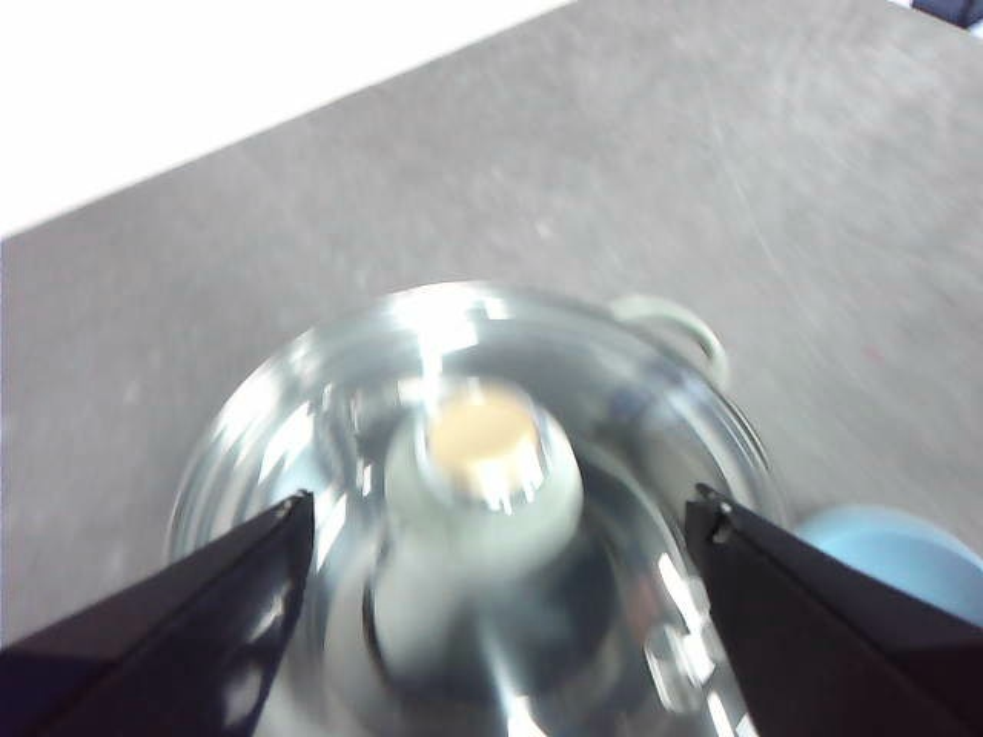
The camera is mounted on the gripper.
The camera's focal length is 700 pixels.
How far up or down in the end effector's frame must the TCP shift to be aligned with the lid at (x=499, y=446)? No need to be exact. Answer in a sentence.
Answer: Move 3 centimeters down.
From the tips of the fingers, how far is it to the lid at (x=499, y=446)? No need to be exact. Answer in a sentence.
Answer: Distance is 10 centimeters.
